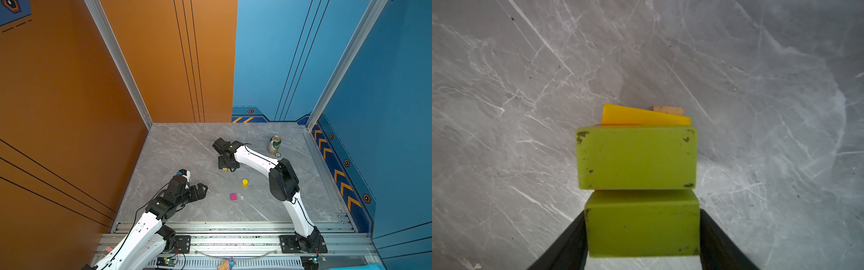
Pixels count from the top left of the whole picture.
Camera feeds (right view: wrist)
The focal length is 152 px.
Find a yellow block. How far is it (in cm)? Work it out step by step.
Pixel: (642, 117)
Edges: (603, 114), (678, 115)
Span in pixels = √((678 − 603)² + (115 − 114)²) = 75 px
Real span ≈ 5.1 cm
Depth = focal length × real span ÷ span in pixels = 152 × 5.1 ÷ 75 = 10.3 cm
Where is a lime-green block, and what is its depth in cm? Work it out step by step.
Pixel: (642, 226)
Edges: (586, 224), (699, 222)
Span in pixels = √((699 − 586)² + (224 − 222)²) = 113 px
Real span ≈ 5.9 cm
Depth = focal length × real span ÷ span in pixels = 152 × 5.9 ÷ 113 = 7.9 cm
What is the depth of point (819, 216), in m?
0.141
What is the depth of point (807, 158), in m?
0.135
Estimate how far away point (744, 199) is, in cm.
14.0
